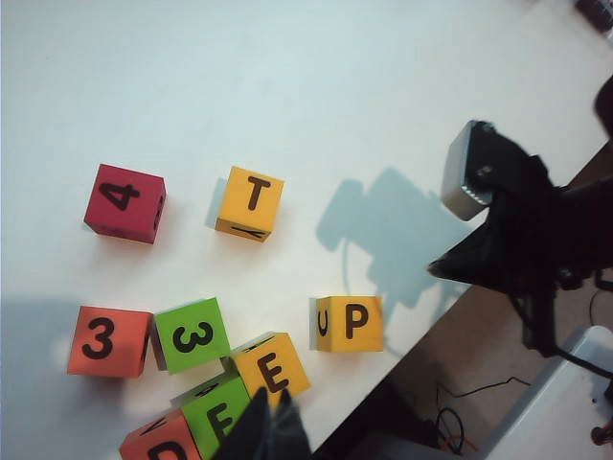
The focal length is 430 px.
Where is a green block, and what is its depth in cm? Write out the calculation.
Position in the image: (192, 335)
Endpoints: (160, 345), (223, 326)
Apparent size = sqrt((223 - 160)**2 + (345 - 326)**2) = 66 px
True size ~ 5.1 cm
Distance = focal length * true size / apparent size = 430 * 5.1 / 66 = 33.2 cm
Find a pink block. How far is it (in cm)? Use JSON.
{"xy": [124, 202], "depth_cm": 36.1}
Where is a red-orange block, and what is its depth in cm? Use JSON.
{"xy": [108, 343], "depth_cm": 33.8}
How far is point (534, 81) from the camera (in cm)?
58.0
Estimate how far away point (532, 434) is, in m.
0.478
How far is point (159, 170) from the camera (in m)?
0.424
